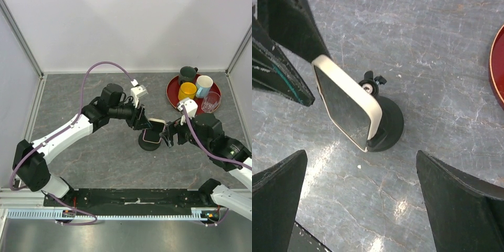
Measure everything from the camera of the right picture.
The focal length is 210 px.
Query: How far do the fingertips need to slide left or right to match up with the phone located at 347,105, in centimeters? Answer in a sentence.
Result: The side offset from the fingertips to the phone located at 347,105 works out to 1.1 centimeters to the left.
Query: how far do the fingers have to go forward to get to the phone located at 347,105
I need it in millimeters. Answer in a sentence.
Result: The gripper's remaining advance to be level with the phone located at 347,105 is 45 millimeters.
